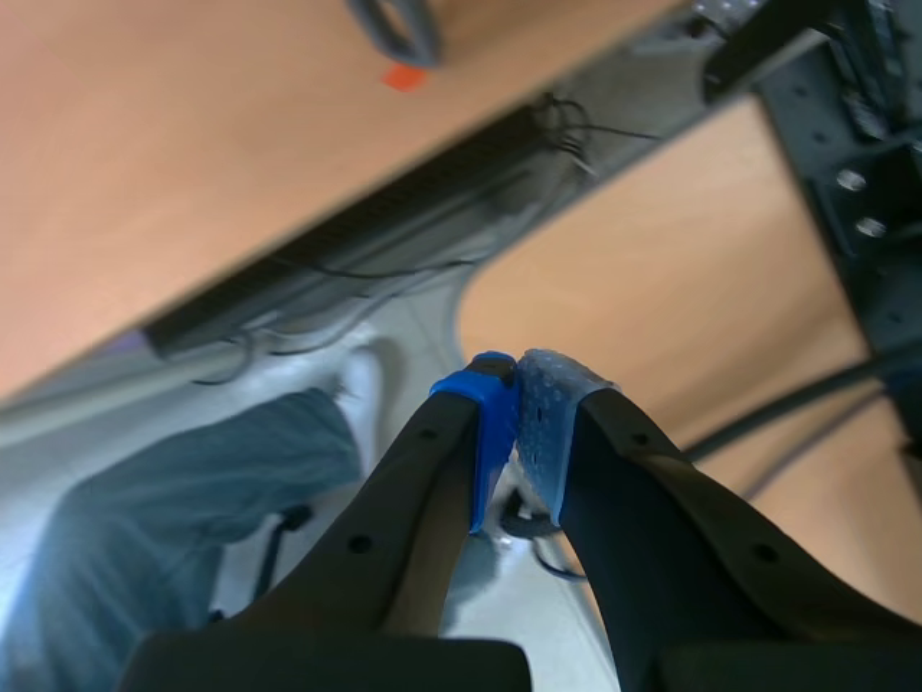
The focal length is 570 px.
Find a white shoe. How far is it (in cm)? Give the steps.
Location: (356, 397)
Edge pixels: (341, 410), (378, 413)
Size in pixels = sqrt((378 - 341)^2 + (413 - 410)^2) = 37 px
Physical size: about 7.0 cm
Depth = focal length * physical size / size in pixels = 570 * 7.0 / 37 = 107.8 cm
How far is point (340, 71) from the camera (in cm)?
37.7
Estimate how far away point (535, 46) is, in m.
0.36
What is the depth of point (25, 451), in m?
1.25
